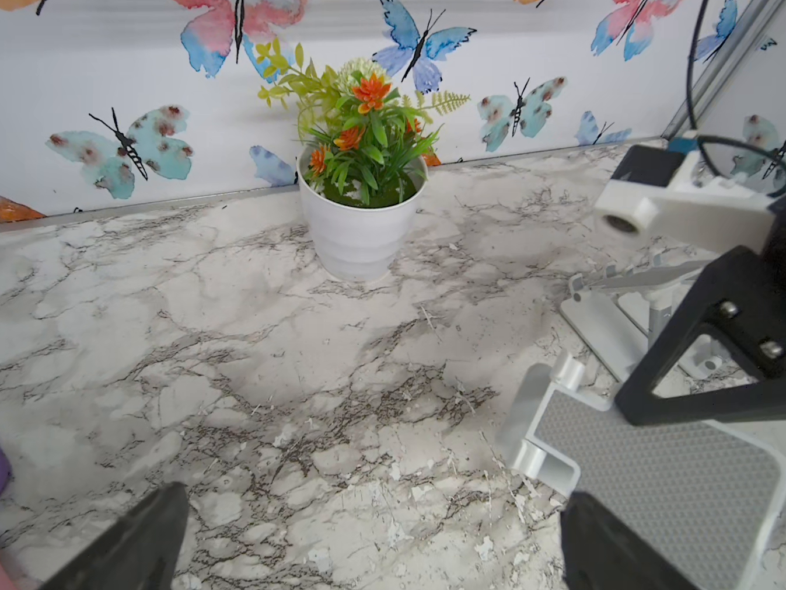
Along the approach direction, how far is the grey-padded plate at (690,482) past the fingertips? About 5.0 cm.
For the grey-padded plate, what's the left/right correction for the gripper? Right by 13.7 cm.
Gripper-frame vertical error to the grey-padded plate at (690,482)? Down by 5.7 cm.
